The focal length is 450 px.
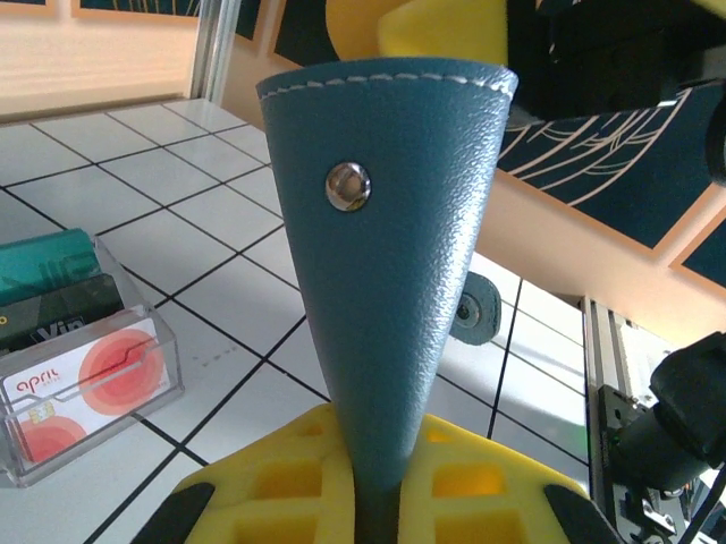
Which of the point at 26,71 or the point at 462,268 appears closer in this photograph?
the point at 462,268

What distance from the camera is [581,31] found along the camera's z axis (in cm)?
17.1

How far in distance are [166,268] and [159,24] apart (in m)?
0.446

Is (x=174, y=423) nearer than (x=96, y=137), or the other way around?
(x=174, y=423)

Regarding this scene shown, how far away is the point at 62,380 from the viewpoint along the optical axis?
25.4cm

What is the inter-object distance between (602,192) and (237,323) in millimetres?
533

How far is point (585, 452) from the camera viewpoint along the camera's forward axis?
0.428m

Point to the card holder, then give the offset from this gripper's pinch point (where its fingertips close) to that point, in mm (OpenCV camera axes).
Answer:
(380,227), offset (1, -40, -34)

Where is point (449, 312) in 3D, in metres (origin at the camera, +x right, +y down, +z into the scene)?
(0.013, 0.006, 0.066)

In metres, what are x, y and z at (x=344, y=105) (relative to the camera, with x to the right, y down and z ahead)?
(-0.002, -0.022, 0.057)

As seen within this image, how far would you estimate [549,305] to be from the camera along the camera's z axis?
0.633 meters

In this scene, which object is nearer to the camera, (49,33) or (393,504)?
(393,504)

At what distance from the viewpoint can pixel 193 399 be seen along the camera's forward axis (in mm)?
322

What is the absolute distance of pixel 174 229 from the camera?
0.461m

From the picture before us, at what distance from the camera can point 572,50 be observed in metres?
0.176

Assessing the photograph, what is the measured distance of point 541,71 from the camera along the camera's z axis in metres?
0.186

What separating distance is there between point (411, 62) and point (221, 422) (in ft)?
1.021

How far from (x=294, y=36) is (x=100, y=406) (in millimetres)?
635
